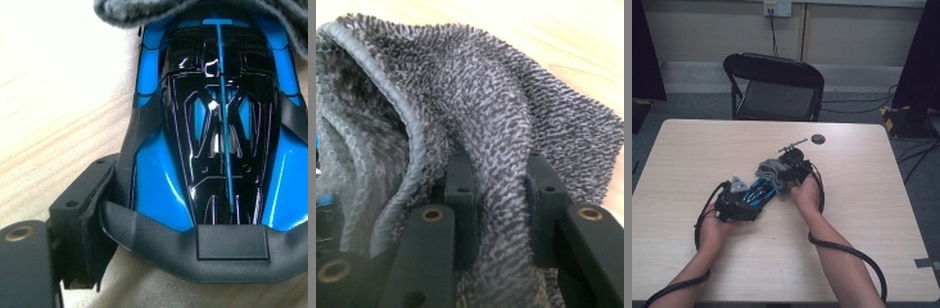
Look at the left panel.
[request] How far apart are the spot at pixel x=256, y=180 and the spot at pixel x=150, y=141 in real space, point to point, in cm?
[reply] Somewhere around 3.1 cm.
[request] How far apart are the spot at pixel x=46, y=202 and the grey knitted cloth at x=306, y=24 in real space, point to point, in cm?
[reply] Somewhere around 12.4 cm.
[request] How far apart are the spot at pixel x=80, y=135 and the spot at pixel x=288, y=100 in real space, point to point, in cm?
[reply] Somewhere around 8.7 cm.
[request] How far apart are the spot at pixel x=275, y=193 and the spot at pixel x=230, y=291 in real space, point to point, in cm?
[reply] Somewhere around 4.2 cm.
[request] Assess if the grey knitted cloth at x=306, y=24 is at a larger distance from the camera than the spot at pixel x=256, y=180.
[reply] Yep
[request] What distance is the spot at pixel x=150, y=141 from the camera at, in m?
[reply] 0.079 m or so.
